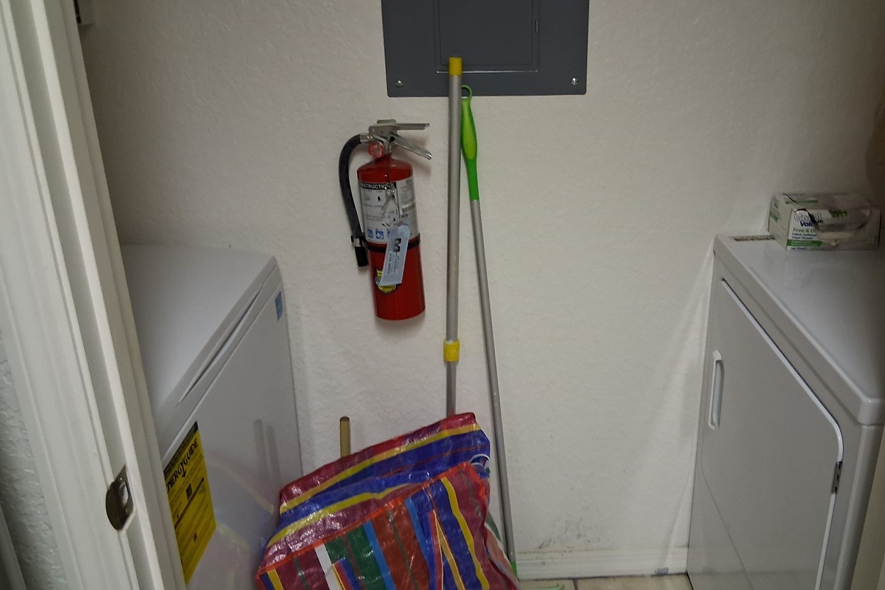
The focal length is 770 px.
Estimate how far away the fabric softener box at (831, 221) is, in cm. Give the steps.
Endpoints: (768, 221), (881, 221)
True size: about 23.2 cm
Apparent size = 881 - 768 = 113 px
Distance from the camera = focal length * true size / apparent size = 770 * 23.2 / 113 = 158.1 cm
